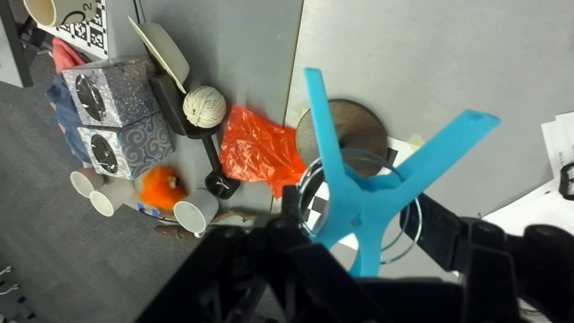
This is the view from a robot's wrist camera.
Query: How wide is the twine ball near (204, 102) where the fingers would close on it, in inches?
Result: 3.2 in.
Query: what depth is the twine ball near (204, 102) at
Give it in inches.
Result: 24.3 in.
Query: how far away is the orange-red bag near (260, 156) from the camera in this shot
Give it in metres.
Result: 0.670 m.
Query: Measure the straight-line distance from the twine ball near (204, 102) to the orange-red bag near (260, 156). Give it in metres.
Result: 0.151 m.
